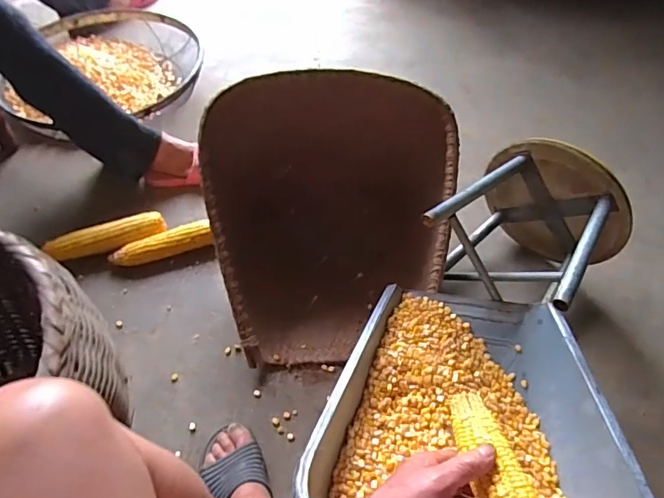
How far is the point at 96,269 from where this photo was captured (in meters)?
1.041

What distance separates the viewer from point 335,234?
101.9 centimetres

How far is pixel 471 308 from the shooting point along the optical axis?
845mm

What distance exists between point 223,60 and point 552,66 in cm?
98.4

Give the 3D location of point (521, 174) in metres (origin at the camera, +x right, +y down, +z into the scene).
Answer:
(0.367, -0.142, 0.914)

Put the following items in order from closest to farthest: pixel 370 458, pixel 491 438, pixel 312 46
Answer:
pixel 491 438 → pixel 370 458 → pixel 312 46

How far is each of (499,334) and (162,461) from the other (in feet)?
1.926

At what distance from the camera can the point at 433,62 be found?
1.439m

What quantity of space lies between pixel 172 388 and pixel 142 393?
51mm

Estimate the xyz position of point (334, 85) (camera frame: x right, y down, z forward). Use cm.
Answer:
(0.7, -29.1, 87.9)

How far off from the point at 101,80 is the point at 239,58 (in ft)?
1.314

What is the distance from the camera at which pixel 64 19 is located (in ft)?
4.685

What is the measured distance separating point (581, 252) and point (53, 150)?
121.1 cm

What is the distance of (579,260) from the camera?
71.6cm

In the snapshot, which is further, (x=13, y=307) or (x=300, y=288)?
(x=300, y=288)

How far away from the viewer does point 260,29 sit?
1.594m

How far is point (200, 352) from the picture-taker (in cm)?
92.7

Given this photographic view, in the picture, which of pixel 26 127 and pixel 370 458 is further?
pixel 26 127

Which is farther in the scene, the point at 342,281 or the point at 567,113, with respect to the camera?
the point at 567,113

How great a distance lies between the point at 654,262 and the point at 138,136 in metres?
1.211

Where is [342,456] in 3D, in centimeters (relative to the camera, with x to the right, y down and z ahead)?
(1.6, 29.5, 66.3)

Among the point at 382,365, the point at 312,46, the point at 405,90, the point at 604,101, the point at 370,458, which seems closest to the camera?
the point at 370,458

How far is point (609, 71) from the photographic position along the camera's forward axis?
1.401m
